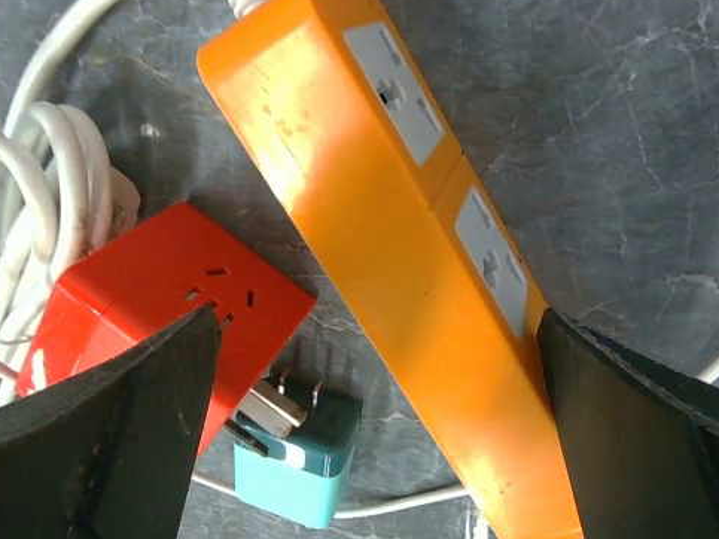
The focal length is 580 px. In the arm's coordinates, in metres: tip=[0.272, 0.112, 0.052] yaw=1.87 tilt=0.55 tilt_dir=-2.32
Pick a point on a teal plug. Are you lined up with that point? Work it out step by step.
Teal plug: at (296, 483)
Spot straight below the gripper: (378, 323)
Offset right in the image ≈ -0.038 m
Offset up in the image ≈ -0.082 m
Image right, in the arm's axes = (cos(yaw), sin(yaw)) = (cos(1.87), sin(1.87)) = (-0.295, 0.956)
Image up, in the arm's axes = (-sin(yaw), cos(yaw)) = (-0.956, -0.295)
Move = offset right × image right + offset up × image up = -0.038 × (-0.295, 0.956) + (-0.082) × (-0.956, -0.295) = (0.090, -0.012) m
New position = tip + move = (0.272, 0.112) + (0.090, -0.012) = (0.362, 0.100) m
Distance to move = √(0.090² + (-0.012)²) = 0.091 m
Lined up (within 0.02 m)? 0.091 ≥ 0.02, so no
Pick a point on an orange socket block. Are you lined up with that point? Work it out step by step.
Orange socket block: at (317, 85)
Spot straight below the gripper: (378, 323)
Offset right in the image ≈ -0.010 m
Offset up in the image ≈ 0.061 m
Image right, in the arm's axes = (cos(yaw), sin(yaw)) = (cos(1.87), sin(1.87)) = (-0.295, 0.956)
Image up, in the arm's axes = (-sin(yaw), cos(yaw)) = (-0.956, -0.295)
Move = offset right × image right + offset up × image up = -0.010 × (-0.295, 0.956) + 0.061 × (-0.956, -0.295) = (-0.055, -0.028) m
New position = tip + move = (0.272, 0.112) + (-0.055, -0.028) = (0.217, 0.084) m
Distance to move = √((-0.055)² + (-0.028)²) = 0.062 m
Lined up (within 0.02 m)? 0.062 ≥ 0.02, so no
